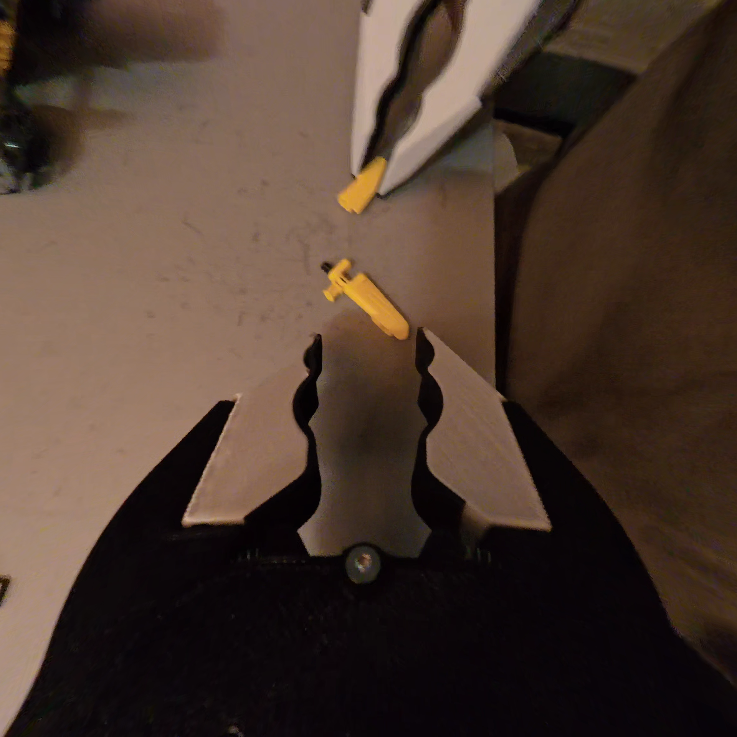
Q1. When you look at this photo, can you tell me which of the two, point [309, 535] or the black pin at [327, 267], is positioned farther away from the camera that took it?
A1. The black pin at [327, 267]

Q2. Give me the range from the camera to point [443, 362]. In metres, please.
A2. About 0.111 metres

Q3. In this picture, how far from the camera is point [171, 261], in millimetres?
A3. About 168 millimetres

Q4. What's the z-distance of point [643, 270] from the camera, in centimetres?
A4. About 12.6 centimetres

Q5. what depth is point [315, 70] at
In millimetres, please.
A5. About 204 millimetres

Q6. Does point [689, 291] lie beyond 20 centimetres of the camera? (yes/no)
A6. No

